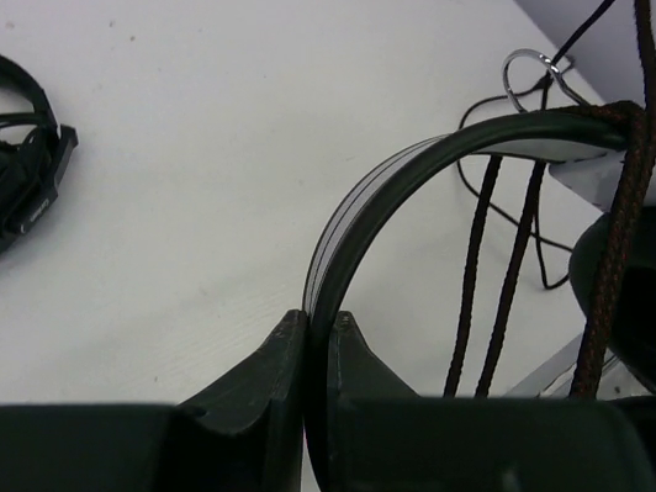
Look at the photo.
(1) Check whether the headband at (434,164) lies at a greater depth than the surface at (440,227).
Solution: no
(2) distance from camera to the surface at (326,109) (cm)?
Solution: 52.0 cm
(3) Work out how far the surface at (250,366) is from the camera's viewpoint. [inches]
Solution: 3.9 in
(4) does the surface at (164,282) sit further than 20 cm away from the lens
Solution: yes
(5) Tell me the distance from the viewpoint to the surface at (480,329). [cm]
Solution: 44.4 cm
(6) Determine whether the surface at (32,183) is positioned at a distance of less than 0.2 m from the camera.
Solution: no
